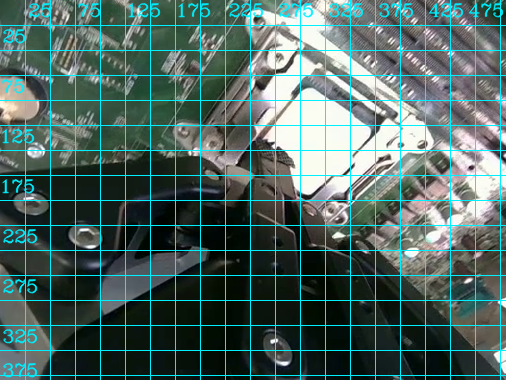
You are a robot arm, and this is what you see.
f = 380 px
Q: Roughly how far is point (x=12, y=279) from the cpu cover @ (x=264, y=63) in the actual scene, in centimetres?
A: about 11.4 cm
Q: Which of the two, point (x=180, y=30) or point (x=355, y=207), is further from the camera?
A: point (x=355, y=207)
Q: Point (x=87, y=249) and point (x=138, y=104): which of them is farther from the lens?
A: point (x=138, y=104)
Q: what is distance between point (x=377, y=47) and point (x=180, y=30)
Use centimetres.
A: about 7.6 cm
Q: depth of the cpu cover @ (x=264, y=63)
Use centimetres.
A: about 14.6 cm
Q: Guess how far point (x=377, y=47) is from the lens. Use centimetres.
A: about 14.6 cm
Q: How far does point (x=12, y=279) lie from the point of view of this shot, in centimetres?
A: about 6.6 cm
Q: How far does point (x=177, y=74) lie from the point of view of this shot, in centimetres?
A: about 15.1 cm
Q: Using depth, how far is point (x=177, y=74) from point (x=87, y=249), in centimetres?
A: about 10.2 cm
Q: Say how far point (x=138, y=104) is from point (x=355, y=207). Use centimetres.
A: about 11.8 cm
